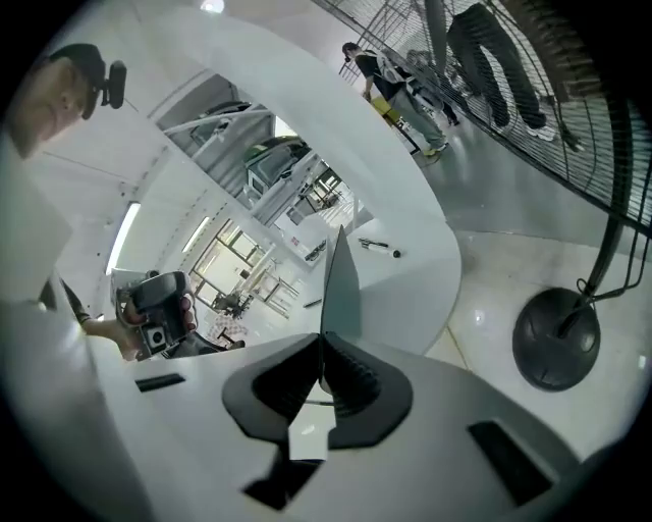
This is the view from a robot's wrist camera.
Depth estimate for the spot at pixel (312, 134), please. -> Approximately 55.2 cm.
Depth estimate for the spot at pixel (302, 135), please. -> Approximately 59.4 cm.
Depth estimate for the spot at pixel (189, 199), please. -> Approximately 267.1 cm.
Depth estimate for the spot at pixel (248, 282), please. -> Approximately 190.1 cm.
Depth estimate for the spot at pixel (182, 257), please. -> Approximately 375.7 cm.
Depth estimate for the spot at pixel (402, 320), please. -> Approximately 20.0 cm.
